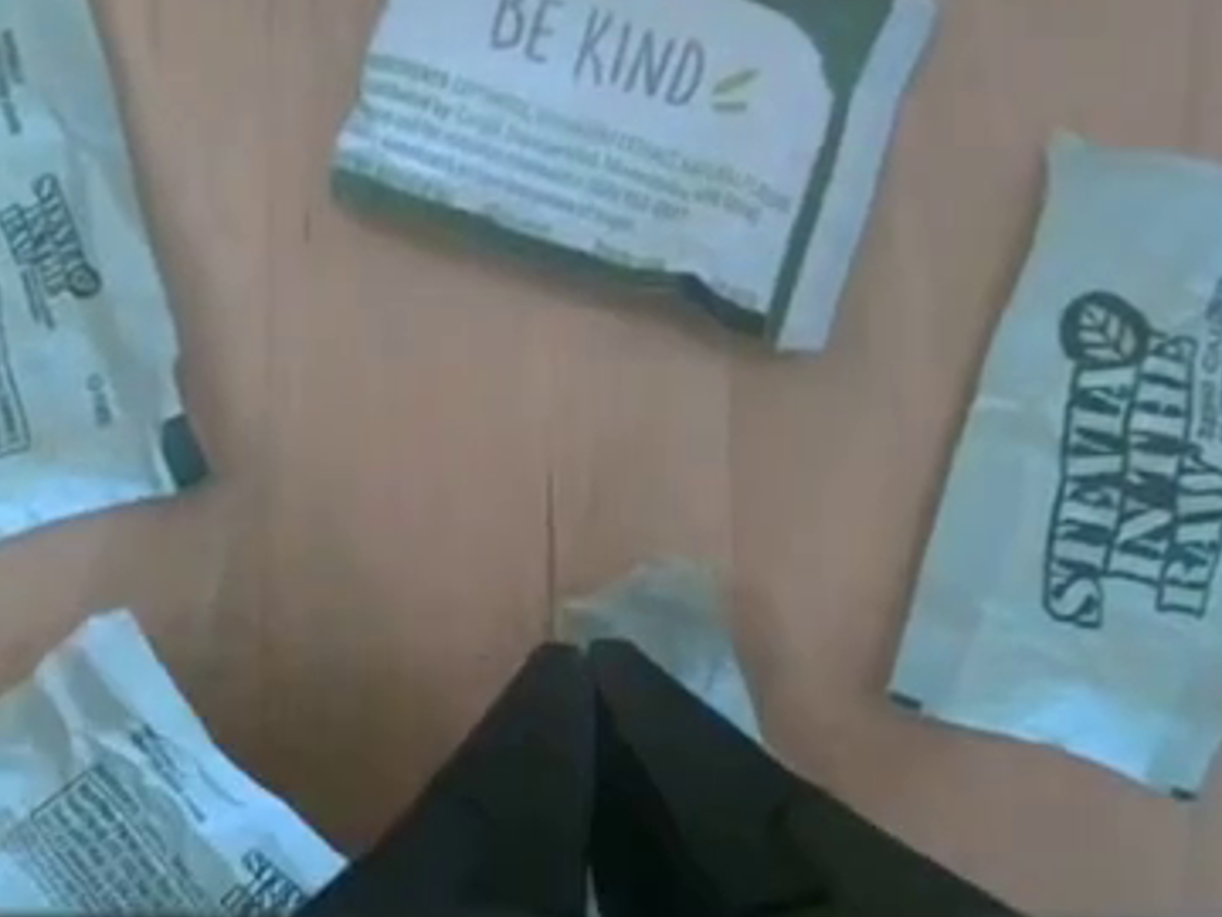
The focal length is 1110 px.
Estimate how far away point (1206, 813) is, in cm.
11.0
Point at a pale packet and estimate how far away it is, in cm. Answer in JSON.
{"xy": [96, 813], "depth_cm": 10.8}
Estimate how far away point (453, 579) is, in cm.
11.0
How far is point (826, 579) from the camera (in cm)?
11.0
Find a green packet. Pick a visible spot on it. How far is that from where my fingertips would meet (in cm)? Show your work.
Where the fingertips would meet: at (572, 723), depth ≈ 10.9 cm
Green packet: at (629, 96), depth ≈ 10.8 cm
Ahead = object depth - fingertip depth = 10.8 - 10.9 = -0.1 cm
Right of the fingertips ≈ 0.6 cm
Down from the fingertips ≈ -6.2 cm
Distance = sqrt(ahead^2 + right^2 + down^2) = sqrt((-0.1)^2 + 0.6^2 + (-6.2)^2) = 6.2 cm
